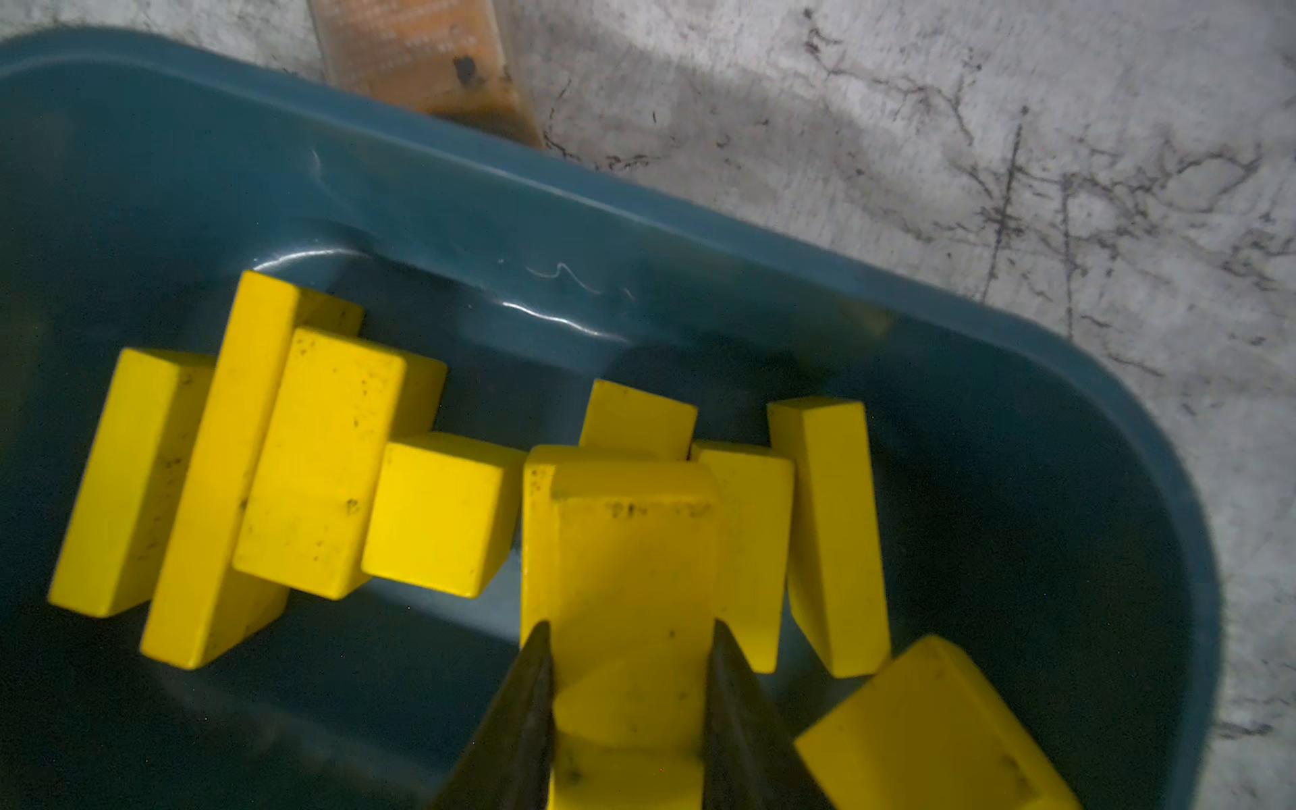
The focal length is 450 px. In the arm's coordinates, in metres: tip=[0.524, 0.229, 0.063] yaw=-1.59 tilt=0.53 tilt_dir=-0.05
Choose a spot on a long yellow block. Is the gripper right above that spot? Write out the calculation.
Long yellow block: pixel (358, 389)
Going straight down, the gripper lands at: (633, 651)
Error right in the picture: about -0.067 m
Error up in the picture: about 0.052 m
Picture right, in the arm's axes = (cos(yaw), sin(yaw)) = (cos(-1.59), sin(-1.59)) = (-0.019, -1.000)
Picture up, in the arm's axes = (-sin(yaw), cos(yaw)) = (1.000, -0.019)
Move = error right * picture right + error up * picture up = -0.067 * (-0.019, -1.000) + 0.052 * (1.000, -0.019) = (0.053, 0.066) m
Target = tip + move = (0.524, 0.229) + (0.053, 0.066) = (0.577, 0.295) m
Length of the move = sqrt(0.053^2 + 0.066^2) = 0.085 m
Lined up (within 0.02 m)? 0.085 >= 0.02, so no
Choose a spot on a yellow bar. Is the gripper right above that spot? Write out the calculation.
Yellow bar: pixel (925, 744)
Going straight down, the gripper lands at: (633, 651)
Error right in the picture: about 0.060 m
Error up in the picture: about -0.017 m
Picture right, in the arm's axes = (cos(yaw), sin(yaw)) = (cos(-1.59), sin(-1.59)) = (-0.019, -1.000)
Picture up, in the arm's axes = (-sin(yaw), cos(yaw)) = (1.000, -0.019)
Move = error right * picture right + error up * picture up = 0.060 * (-0.019, -1.000) + (-0.017) * (1.000, -0.019) = (-0.018, -0.060) m
Target = tip + move = (0.524, 0.229) + (-0.018, -0.060) = (0.506, 0.169) m
Length of the move = sqrt((-0.018)^2 + (-0.060)^2) = 0.063 m
Lined up (within 0.02 m)? 0.063 >= 0.02, so no
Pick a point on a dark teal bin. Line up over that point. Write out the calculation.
Dark teal bin: pixel (186, 167)
Going straight down, the gripper lands at: (633, 651)
Error right in the picture: about -0.098 m
Error up in the picture: about 0.096 m
Picture right, in the arm's axes = (cos(yaw), sin(yaw)) = (cos(-1.59), sin(-1.59)) = (-0.019, -1.000)
Picture up, in the arm's axes = (-sin(yaw), cos(yaw)) = (1.000, -0.019)
Move = error right * picture right + error up * picture up = -0.098 * (-0.019, -1.000) + 0.096 * (1.000, -0.019) = (0.098, 0.096) m
Target = tip + move = (0.524, 0.229) + (0.098, 0.096) = (0.622, 0.325) m
Length of the move = sqrt(0.098^2 + 0.096^2) = 0.137 m
Lined up before the move (within 0.02 m)? 0.137 >= 0.02, so no
